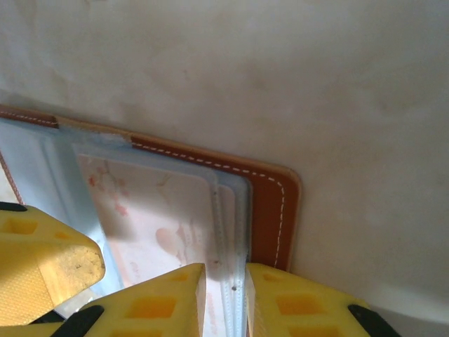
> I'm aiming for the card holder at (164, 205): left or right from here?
left
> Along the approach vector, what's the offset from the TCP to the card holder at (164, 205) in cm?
1.0
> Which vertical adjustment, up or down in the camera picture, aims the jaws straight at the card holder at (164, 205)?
up
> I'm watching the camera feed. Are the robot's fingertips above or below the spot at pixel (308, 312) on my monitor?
above
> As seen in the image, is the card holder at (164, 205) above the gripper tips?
yes
